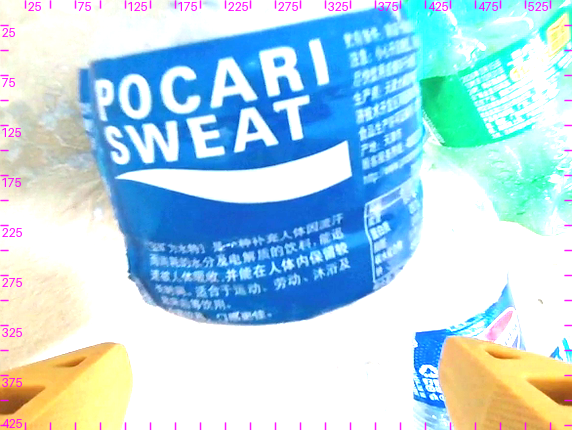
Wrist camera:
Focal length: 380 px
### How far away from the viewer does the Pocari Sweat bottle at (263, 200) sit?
around 54 mm

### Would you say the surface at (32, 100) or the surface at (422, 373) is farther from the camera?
the surface at (422, 373)

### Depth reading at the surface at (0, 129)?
around 80 mm

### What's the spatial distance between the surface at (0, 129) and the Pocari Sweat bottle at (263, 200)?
around 65 mm

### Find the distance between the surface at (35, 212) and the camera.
around 87 mm

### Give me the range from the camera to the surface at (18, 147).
around 82 mm

